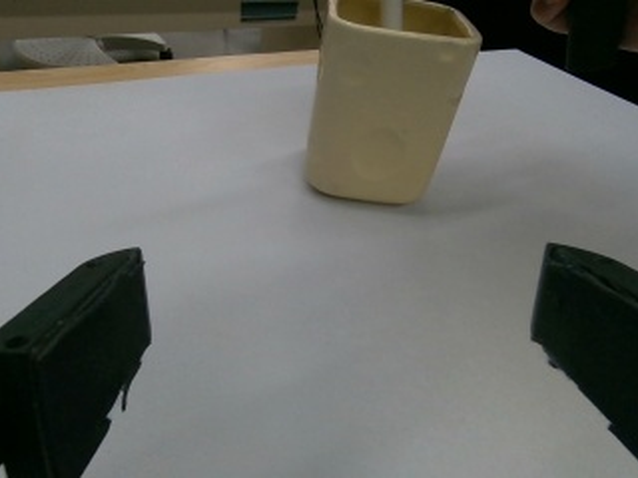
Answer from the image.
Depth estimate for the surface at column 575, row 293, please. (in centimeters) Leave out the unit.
8.3
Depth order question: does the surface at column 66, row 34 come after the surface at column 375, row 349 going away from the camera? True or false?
True.
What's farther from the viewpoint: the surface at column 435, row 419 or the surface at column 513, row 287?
surface at column 513, row 287
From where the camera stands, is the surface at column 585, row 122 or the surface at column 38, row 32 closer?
surface at column 585, row 122
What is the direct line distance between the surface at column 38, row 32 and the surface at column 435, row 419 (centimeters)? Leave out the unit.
142.7
